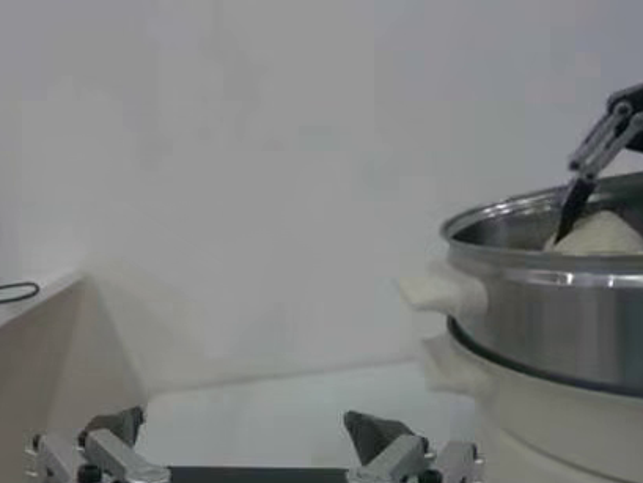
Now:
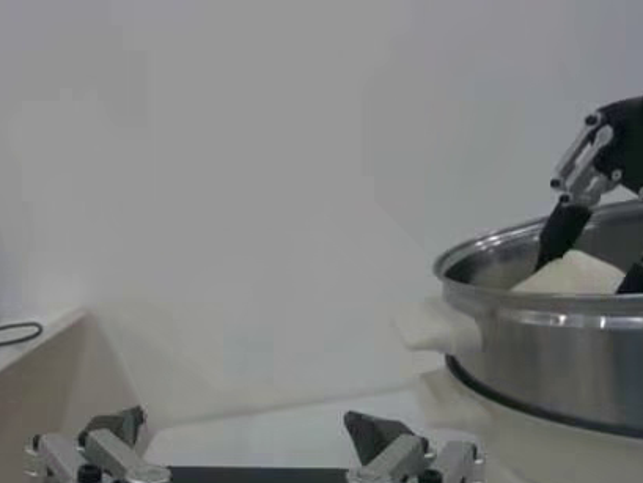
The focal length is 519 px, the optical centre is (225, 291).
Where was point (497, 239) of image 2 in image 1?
[505, 208]
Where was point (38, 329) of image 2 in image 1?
[35, 289]
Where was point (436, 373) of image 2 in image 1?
[437, 338]
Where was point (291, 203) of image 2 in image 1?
[294, 169]
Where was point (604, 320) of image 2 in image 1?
[612, 278]
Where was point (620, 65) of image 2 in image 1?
[635, 34]
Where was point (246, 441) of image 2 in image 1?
[240, 407]
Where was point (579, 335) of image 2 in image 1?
[585, 295]
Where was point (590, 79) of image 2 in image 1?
[604, 49]
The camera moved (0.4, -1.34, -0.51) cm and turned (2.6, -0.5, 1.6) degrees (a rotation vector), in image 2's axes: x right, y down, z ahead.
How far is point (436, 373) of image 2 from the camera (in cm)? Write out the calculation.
In image 1: (437, 338)
Lens distortion: small
With the camera's turn undone = (437, 338) rotated by (-2.6, 0.5, -1.6) degrees = (445, 356)
Disparity in y = 356 - 373 = -17 px
Pixels from centre = 356 - 291 = 65 px
Depth = (focal length · move down - pixels from centre · move ahead) / disparity = (519 · (-1.34) - 65 · (-0.51)) / (-17) = (-695.46 - (-33.15)) / (-17) = -662.31 / (-17) = 39.0 cm
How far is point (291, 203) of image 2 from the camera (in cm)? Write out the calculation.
In image 1: (294, 169)
Lens distortion: small
With the camera's turn undone = (294, 169) rotated by (-2.6, 0.5, -1.6) degrees = (295, 192)
Disparity in y = 192 - 203 = -11 px
Pixels from centre = 192 - 291 = -99 px
Depth = (focal length · move down - pixels from centre · move ahead) / disparity = (519 · (-1.34) - (-99) · (-0.51)) / (-11) = (-695.46 - 50.49) / (-11) = -745.95 / (-11) = 67.8 cm
